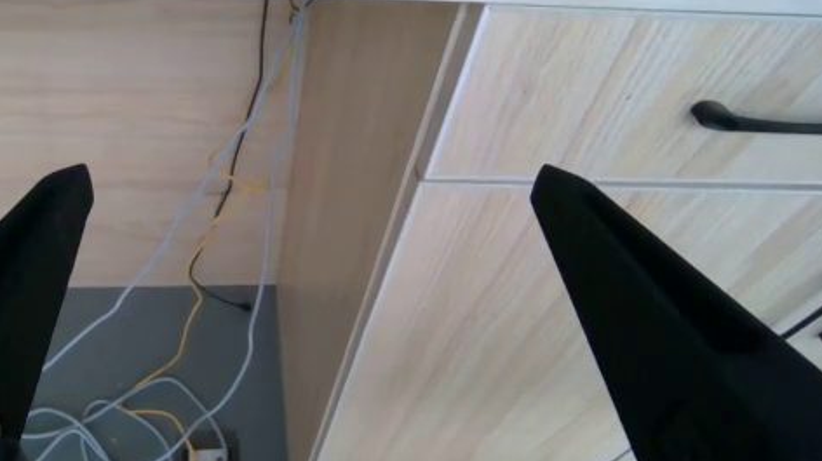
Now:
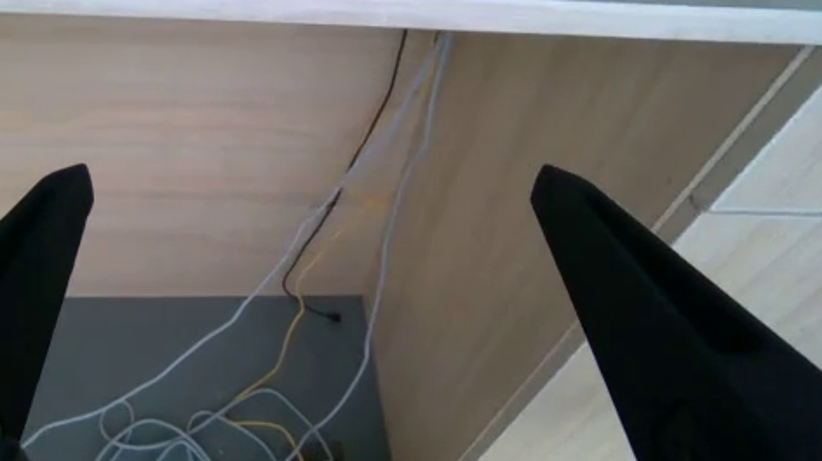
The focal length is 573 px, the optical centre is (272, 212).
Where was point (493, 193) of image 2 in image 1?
[326, 174]
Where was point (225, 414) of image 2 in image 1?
[122, 403]
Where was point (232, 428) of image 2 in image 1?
[128, 417]
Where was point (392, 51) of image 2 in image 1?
[255, 34]
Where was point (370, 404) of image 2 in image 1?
[270, 393]
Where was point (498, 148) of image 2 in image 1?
[328, 128]
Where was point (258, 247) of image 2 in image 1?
[160, 236]
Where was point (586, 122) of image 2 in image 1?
[364, 95]
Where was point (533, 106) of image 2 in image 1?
[342, 83]
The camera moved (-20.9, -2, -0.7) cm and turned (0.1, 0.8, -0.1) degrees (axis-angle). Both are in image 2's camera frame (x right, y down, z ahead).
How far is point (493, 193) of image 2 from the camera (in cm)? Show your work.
In image 1: (326, 174)
Lens distortion: small
With the camera's turn undone = (326, 174) rotated by (-0.1, -0.8, 0.1) degrees = (318, 175)
Disparity in x = 318 - 493 = -175 px
Pixels from centre = 318 - 272 = 46 px
Depth = (focal length × move right - pixels from centre × move ahead) / disparity = (573 × (-20.9) - 46 × (-0.7)) / (-175) = (-11975.7 - (-32.2)) / (-175) = -11943.5 / (-175) = 68.2 cm
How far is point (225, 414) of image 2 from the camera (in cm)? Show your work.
In image 1: (122, 403)
Lens distortion: small
With the camera's turn undone = (122, 403) rotated by (-0.1, -0.8, 0.1) degrees = (113, 405)
Disparity in x = 113 - 225 = -112 px
Pixels from centre = 113 - 272 = -159 px
Depth = (focal length × move right - pixels from centre × move ahead) / disparity = (573 × (-20.9) - (-159) × (-0.7)) / (-112) = (-11975.7 - 111.3) / (-112) = -12087 / (-112) = 107.9 cm
